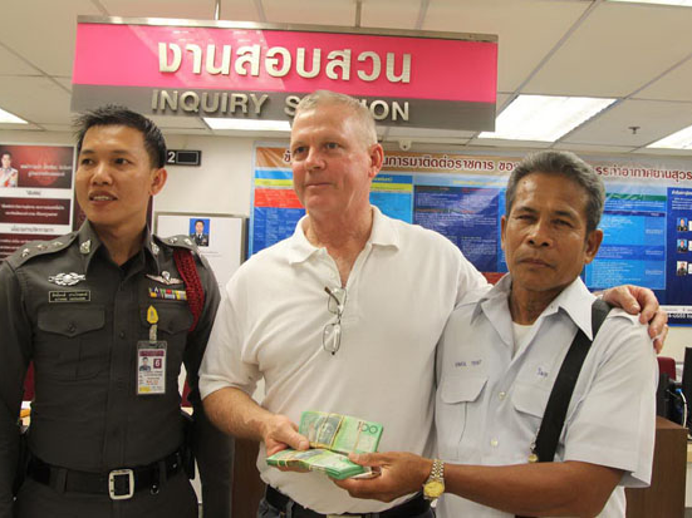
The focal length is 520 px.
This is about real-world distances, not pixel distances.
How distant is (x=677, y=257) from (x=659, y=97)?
7.96 ft

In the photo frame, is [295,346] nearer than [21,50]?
Yes

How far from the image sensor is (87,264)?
157cm

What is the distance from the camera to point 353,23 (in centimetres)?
322

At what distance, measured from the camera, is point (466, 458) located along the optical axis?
1257 mm

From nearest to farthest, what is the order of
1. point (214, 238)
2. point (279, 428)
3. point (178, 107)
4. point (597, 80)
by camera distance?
point (279, 428), point (178, 107), point (597, 80), point (214, 238)

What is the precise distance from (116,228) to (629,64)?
139 inches

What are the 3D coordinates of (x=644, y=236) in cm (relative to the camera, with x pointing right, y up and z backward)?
(330, 25, -576)

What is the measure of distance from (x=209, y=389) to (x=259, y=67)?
1.68m

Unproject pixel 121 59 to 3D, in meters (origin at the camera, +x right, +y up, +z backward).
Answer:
(-1.11, 0.99, -2.53)

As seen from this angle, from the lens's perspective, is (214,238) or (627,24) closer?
(627,24)

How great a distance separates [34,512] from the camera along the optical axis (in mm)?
1463

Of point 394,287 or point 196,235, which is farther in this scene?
point 196,235

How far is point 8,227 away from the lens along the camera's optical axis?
4.96 metres

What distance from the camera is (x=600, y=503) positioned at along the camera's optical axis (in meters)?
1.16

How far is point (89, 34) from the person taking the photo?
255cm

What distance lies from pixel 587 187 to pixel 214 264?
4534 millimetres

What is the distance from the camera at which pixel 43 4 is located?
2995mm

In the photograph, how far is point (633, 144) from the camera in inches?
212

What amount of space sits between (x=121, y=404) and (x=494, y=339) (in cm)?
110

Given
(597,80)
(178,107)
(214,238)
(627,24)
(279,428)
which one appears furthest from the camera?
(214,238)

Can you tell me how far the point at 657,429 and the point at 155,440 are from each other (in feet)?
7.66

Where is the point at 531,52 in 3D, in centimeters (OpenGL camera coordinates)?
(123, 138, -345)
